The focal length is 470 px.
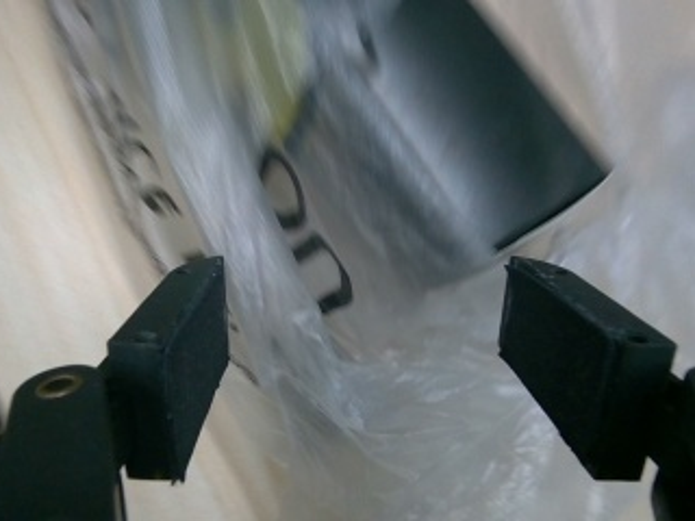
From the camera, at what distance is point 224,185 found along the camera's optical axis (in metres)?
0.166

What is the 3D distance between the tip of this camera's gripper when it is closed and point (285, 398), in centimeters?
5.8

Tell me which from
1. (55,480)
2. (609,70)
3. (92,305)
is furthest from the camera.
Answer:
(609,70)

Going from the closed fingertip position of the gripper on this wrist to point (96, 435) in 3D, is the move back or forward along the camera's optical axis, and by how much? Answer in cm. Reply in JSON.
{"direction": "back", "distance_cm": 5.8}

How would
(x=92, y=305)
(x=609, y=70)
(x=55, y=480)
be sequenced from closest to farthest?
(x=55, y=480), (x=92, y=305), (x=609, y=70)

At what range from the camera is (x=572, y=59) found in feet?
0.655

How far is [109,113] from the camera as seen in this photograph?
0.550ft

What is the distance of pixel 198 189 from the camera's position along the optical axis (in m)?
0.165

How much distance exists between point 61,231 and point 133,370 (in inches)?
4.54

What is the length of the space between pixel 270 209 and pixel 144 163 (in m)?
0.048

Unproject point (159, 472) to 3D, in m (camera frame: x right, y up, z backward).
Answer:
(-0.028, -0.031, -0.068)

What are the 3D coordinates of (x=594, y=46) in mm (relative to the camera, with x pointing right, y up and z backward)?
(104, 90, -203)

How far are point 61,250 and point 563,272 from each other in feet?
0.497

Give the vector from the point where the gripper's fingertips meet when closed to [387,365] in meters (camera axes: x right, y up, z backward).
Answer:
(0.010, -0.029, -0.048)

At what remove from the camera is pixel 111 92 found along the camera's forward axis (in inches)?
6.68

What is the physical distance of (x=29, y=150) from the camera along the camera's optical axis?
0.161m

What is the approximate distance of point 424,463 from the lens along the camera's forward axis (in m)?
0.153

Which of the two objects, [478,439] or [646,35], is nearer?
[478,439]

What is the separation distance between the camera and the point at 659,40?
208 mm

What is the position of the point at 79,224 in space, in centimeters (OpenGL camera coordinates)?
(-9.2, 1.2, -15.7)

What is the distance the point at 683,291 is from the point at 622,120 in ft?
0.235

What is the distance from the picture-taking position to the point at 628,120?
196 millimetres

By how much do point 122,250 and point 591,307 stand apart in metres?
0.141

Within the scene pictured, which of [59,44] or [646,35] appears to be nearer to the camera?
[59,44]

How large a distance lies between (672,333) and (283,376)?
142 mm

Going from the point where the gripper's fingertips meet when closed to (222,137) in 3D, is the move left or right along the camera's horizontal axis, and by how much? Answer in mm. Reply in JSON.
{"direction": "left", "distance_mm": 49}
